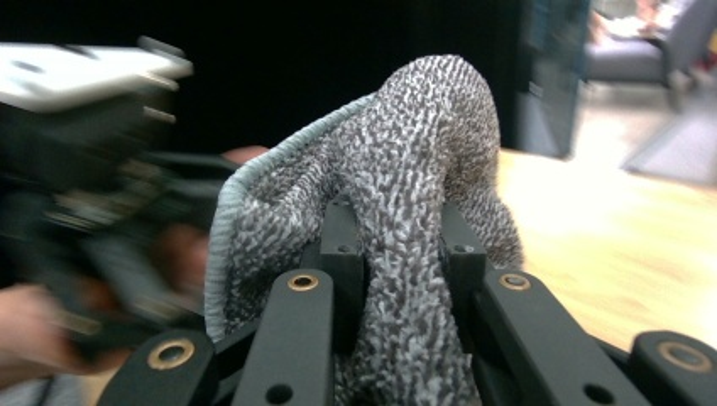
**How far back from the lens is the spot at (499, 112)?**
about 142.0cm

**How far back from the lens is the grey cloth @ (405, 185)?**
about 8.1cm

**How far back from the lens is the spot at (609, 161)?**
about 187.4cm

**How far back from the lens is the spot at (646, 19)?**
about 258.4cm

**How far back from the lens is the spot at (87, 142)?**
about 13.5cm

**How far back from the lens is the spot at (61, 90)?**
about 12.3cm

